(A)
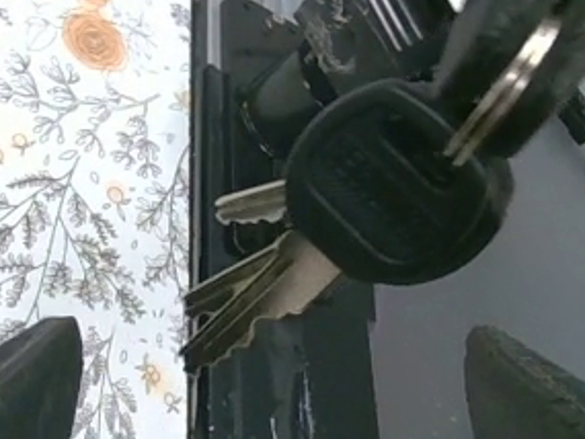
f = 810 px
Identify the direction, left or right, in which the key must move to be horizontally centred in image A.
left
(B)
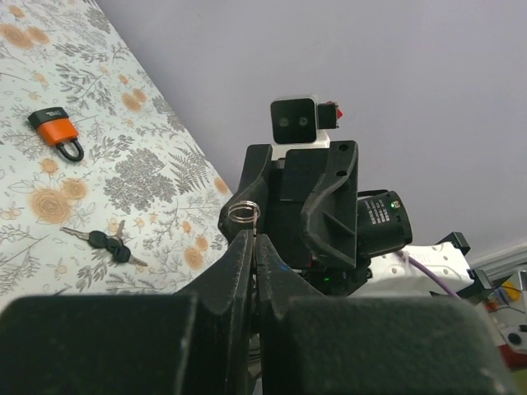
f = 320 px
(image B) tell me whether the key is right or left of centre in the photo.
left
